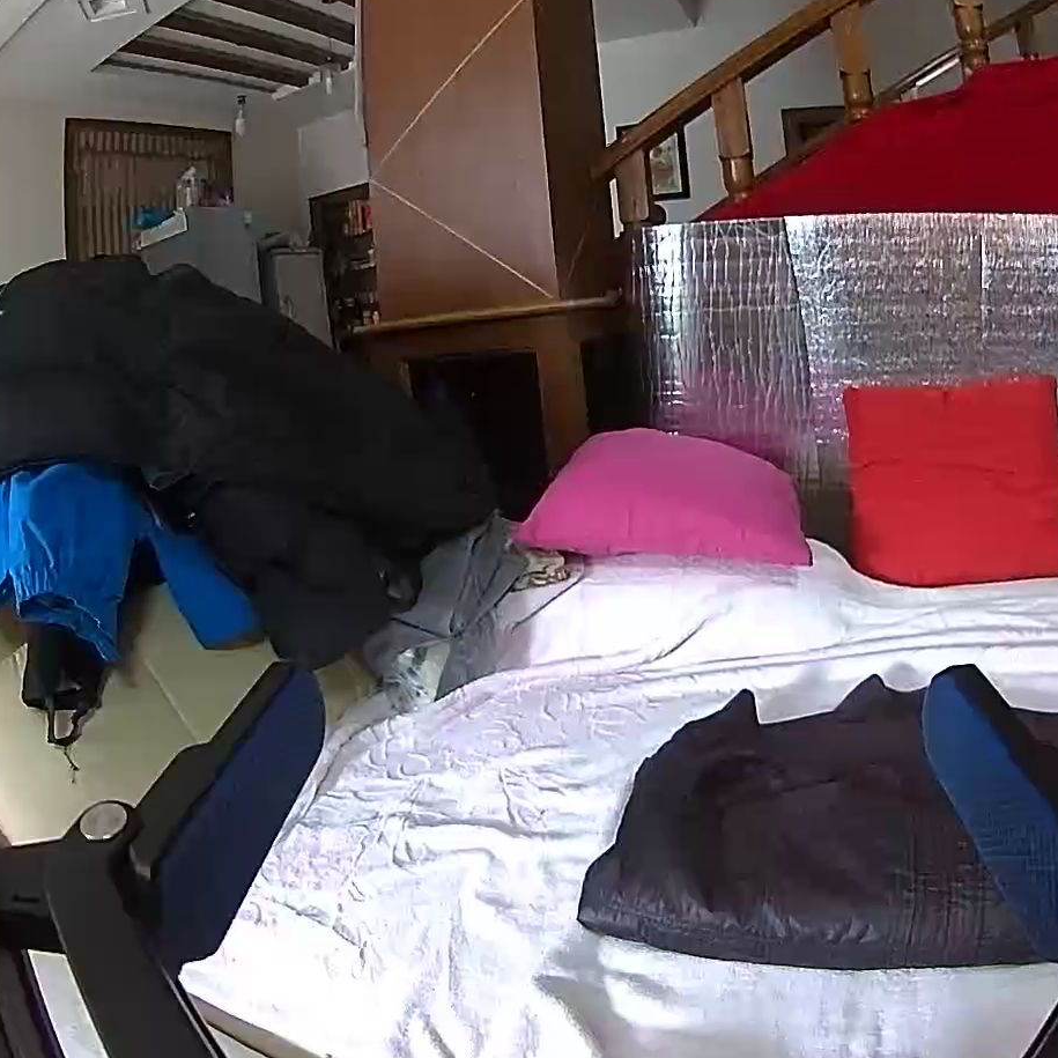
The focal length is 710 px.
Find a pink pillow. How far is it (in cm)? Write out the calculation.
Position in the image: (670, 498)
Edge pixels: (546, 489), (799, 502)
Span in pixels = sqrt((799 - 546)^2 + (502 - 489)^2) = 253 px
Actual span: about 33.9 cm
Depth = focal length * actual span / span in pixels = 710 * 33.9 / 253 = 95.1 cm
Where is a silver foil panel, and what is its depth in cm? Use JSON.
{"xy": [889, 319], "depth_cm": 117.6}
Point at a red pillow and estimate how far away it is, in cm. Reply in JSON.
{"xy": [959, 481], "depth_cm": 106.0}
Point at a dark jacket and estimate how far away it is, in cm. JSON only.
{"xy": [855, 840], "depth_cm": 42.6}
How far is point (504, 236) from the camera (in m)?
1.131
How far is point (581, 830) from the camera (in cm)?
52.1
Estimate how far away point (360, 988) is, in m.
0.365
